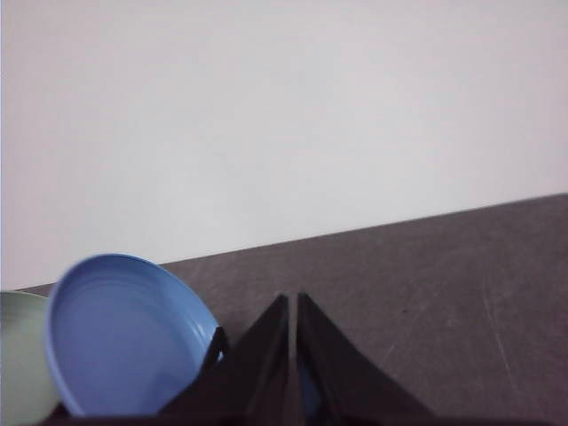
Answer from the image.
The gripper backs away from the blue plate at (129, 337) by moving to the right.
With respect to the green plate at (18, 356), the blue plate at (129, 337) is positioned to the right in the frame.
